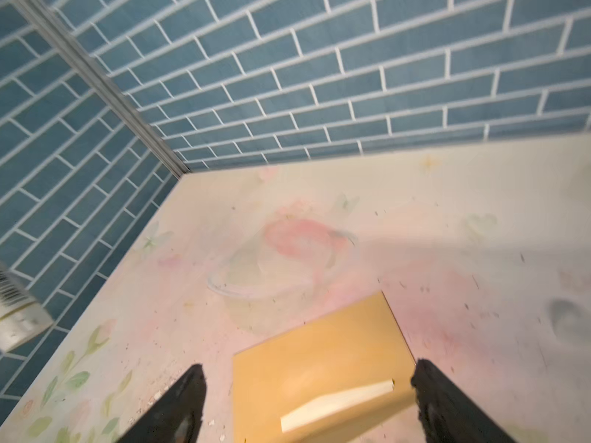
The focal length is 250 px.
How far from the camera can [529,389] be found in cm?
21.0

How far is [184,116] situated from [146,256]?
330 millimetres

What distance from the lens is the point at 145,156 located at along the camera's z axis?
2.384ft

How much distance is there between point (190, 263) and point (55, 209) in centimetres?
33.0

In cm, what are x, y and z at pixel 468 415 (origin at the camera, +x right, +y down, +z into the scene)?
(4.7, 4.9, 6.3)

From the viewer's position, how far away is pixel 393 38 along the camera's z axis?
0.365m

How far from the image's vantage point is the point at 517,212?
30.7 cm

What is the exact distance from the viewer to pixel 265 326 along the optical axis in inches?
14.03

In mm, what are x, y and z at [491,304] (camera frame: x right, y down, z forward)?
(215, 85, 260)

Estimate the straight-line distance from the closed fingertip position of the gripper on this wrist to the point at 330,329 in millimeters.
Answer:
240

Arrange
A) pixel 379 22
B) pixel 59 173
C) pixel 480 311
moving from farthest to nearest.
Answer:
pixel 59 173
pixel 379 22
pixel 480 311

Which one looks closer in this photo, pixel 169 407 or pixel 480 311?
pixel 169 407

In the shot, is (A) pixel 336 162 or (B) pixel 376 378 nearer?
(B) pixel 376 378

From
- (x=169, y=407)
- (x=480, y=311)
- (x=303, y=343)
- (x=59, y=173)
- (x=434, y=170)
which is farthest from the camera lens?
(x=59, y=173)

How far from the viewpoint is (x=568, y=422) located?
0.619ft

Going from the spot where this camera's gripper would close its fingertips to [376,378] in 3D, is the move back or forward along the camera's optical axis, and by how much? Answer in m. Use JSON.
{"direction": "forward", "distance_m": 0.171}

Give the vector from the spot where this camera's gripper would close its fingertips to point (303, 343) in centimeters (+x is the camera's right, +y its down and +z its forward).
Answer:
(0.8, 9.5, 22.6)

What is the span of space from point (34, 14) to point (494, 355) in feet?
3.009

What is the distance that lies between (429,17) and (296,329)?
0.428 m

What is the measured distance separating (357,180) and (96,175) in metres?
0.618

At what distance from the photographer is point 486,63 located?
34.6 centimetres

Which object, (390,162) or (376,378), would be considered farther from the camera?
(390,162)

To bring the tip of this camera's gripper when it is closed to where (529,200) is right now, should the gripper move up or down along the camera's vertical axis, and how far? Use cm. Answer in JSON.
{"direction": "up", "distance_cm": 8.0}

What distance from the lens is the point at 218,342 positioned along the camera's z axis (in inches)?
14.59

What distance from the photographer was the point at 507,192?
1.077ft

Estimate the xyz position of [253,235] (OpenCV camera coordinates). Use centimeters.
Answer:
(-7.8, 2.7, 48.0)

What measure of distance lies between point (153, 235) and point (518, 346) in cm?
69.4
